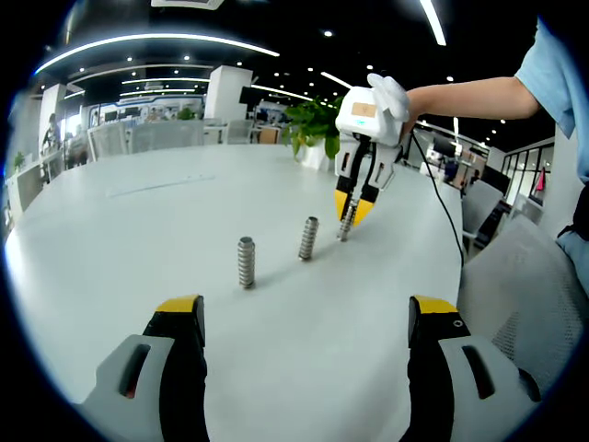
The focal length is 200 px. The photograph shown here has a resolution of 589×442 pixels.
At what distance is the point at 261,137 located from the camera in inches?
165.90

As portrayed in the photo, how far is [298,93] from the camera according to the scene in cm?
540.1

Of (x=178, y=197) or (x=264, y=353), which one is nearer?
(x=264, y=353)

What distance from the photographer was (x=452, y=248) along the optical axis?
1.066 feet

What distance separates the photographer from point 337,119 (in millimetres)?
192

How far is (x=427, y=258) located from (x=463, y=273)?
0.086m

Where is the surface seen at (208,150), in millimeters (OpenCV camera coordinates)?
(-453, -310, 830)

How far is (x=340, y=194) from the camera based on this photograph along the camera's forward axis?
27.5 centimetres

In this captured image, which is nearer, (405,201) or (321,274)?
(321,274)

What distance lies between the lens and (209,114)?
4006 mm

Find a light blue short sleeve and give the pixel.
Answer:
(557, 63)

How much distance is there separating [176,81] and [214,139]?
3601mm

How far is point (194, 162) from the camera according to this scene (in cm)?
60.1

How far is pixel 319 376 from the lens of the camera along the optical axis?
11.0cm

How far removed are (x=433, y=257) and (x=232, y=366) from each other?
0.340 metres

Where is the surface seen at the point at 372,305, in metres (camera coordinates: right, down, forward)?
(0.075, 0.098, 0.184)

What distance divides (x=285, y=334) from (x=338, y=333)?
0.047 meters

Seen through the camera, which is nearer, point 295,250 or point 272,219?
point 295,250
